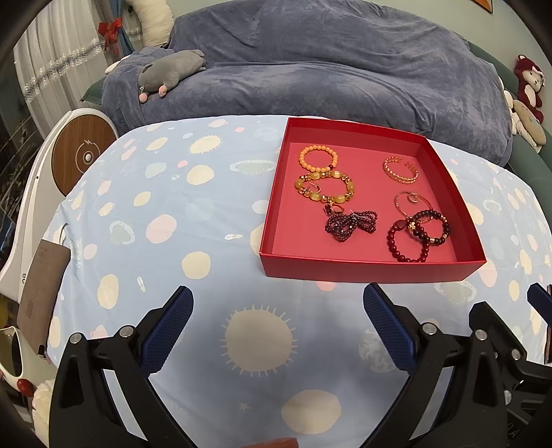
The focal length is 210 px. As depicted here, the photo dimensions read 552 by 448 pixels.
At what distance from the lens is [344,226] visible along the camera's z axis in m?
0.227

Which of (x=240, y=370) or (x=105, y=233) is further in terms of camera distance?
(x=105, y=233)

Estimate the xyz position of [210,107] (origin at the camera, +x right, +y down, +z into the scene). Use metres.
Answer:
(-0.276, -0.490, 0.770)

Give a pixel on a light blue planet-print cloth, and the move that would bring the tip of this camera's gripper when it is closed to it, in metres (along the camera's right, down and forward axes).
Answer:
[173, 241], offset (-0.125, -0.013, 0.106)

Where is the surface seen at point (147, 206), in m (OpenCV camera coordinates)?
(-0.193, -0.026, 0.276)

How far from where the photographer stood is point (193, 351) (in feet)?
0.530

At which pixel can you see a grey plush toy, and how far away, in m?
[169, 74], 0.745 m

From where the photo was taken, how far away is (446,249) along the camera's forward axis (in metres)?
0.202

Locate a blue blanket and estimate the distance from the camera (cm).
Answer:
(310, 69), 76.5 cm

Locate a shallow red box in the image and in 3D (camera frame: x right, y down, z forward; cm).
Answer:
[373, 267], at (8.1, 3.7, 16.2)

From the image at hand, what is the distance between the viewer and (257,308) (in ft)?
0.614

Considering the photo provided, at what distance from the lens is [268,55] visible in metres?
0.910

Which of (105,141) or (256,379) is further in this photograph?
(105,141)

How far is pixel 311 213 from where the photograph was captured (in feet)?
0.815

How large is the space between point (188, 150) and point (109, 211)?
0.602 feet

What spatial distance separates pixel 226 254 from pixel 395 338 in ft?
0.615

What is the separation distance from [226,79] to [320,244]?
2.970 ft

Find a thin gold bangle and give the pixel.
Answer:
(413,199)

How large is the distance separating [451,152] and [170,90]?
1.116 meters

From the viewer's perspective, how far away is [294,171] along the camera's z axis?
0.293 m

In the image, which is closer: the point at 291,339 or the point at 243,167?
the point at 291,339

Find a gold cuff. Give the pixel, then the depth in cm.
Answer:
(401, 169), 29.1 cm

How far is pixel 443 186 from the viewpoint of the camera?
0.754ft
